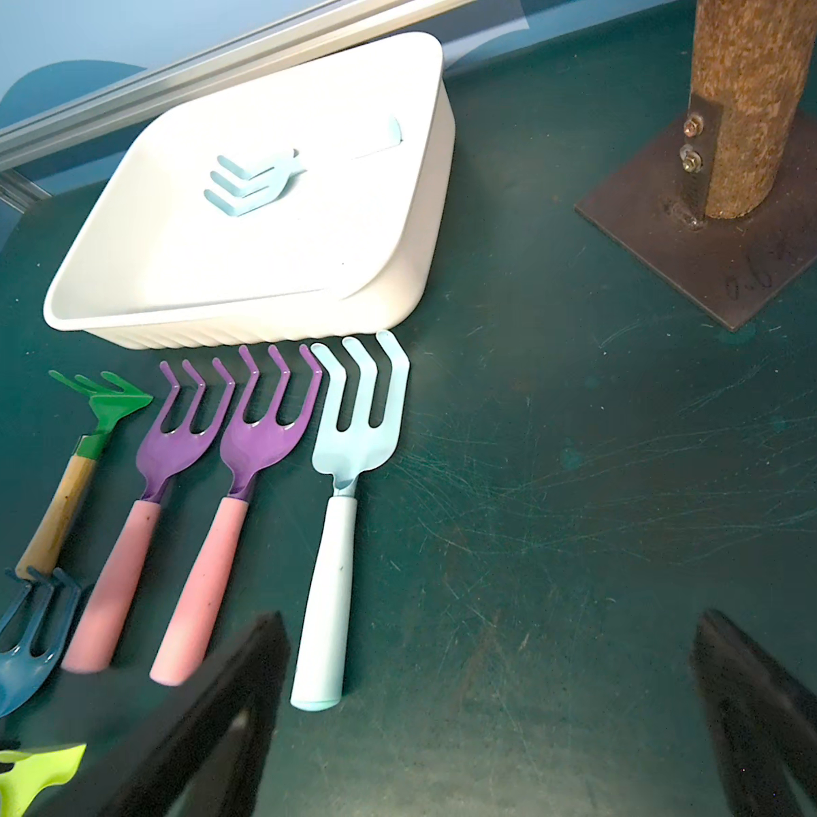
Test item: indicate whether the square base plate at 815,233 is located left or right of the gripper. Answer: Confirmed: right.
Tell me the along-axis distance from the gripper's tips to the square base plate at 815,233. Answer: Still 22.7 centimetres.
